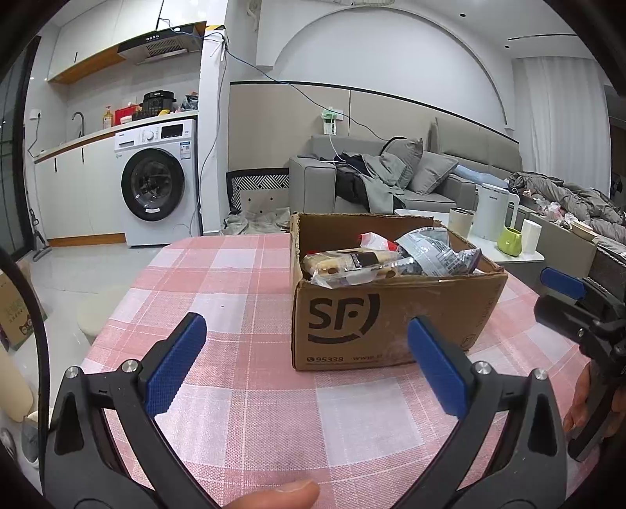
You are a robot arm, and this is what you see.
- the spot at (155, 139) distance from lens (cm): 124
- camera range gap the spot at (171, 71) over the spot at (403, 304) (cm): 130
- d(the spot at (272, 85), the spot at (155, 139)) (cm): 109
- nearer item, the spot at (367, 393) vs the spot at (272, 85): spot at (367, 393)
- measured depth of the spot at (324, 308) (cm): 18
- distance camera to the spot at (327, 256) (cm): 20
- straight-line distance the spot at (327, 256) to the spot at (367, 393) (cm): 13
